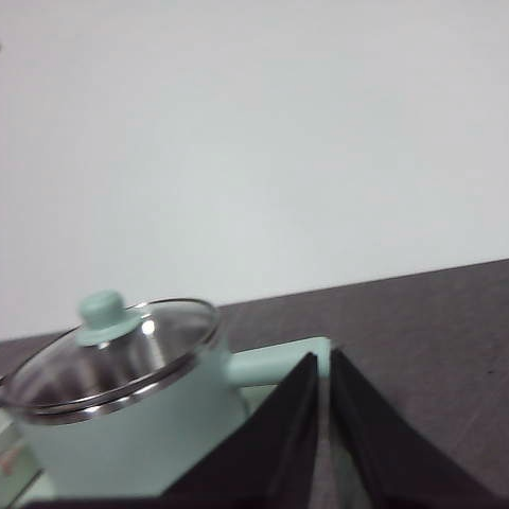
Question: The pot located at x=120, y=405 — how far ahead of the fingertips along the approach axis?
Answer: About 5.6 in

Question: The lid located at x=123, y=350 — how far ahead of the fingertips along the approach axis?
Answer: About 7.3 in

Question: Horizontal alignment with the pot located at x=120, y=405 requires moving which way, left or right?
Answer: Left

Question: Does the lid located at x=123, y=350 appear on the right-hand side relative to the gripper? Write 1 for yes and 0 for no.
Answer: 0

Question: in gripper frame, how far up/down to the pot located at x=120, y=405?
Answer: Down by 5.0 in

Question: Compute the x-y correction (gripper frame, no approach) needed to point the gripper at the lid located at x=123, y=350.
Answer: Left by 5.5 in, then down by 4.5 in

